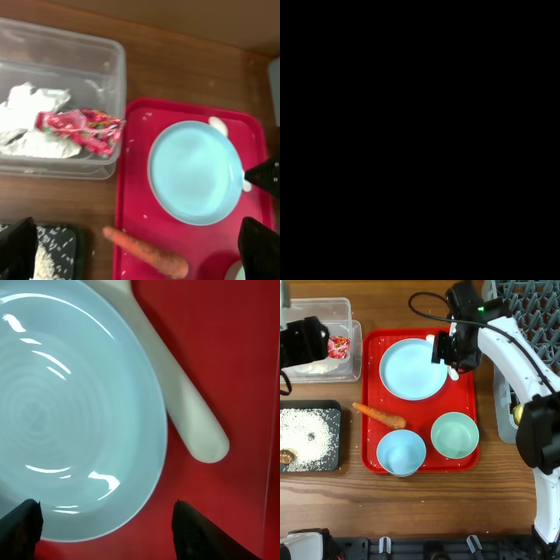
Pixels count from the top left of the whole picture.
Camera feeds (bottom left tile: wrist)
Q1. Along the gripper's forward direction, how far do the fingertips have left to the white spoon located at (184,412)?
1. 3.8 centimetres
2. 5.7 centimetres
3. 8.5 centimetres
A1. 2.

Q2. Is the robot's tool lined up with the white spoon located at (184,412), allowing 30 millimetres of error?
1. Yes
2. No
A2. 2.

